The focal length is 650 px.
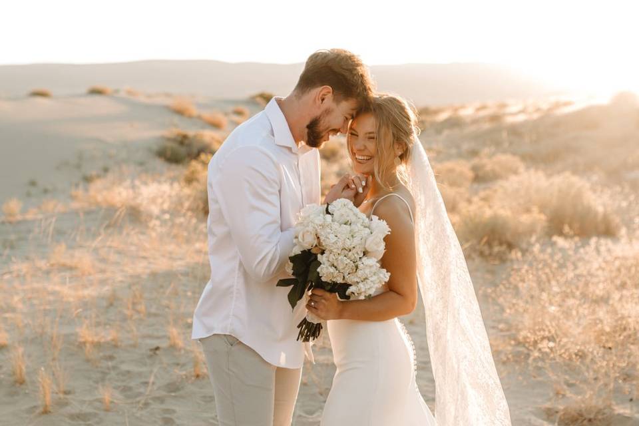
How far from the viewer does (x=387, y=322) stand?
3.15 meters

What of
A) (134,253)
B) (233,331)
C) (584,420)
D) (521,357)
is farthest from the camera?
(134,253)

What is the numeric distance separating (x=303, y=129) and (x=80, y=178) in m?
14.2

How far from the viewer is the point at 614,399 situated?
5.17m

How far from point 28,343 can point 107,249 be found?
125 inches

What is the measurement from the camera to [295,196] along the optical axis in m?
2.90

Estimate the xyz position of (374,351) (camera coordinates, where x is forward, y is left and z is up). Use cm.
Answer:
(309, -26, -66)

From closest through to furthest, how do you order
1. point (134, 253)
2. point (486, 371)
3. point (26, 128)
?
point (486, 371) < point (134, 253) < point (26, 128)

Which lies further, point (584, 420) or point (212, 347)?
point (584, 420)

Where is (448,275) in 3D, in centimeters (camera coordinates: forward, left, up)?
(352, -70, -34)

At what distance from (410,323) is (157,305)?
109 inches

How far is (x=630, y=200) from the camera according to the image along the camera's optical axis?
1203 cm

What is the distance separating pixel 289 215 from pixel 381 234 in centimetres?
41

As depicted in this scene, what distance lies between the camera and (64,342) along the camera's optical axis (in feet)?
19.6

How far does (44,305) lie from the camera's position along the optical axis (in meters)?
6.66

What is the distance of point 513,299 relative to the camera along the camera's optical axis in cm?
657

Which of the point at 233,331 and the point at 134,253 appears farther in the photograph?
the point at 134,253

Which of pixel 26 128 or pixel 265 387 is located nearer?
pixel 265 387

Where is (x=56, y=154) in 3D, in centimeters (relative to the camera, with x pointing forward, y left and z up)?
(1808, 730, 162)

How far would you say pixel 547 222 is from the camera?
34.4 feet

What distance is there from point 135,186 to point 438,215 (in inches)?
411

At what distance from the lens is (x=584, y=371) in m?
5.00

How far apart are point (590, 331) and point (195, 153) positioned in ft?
49.3
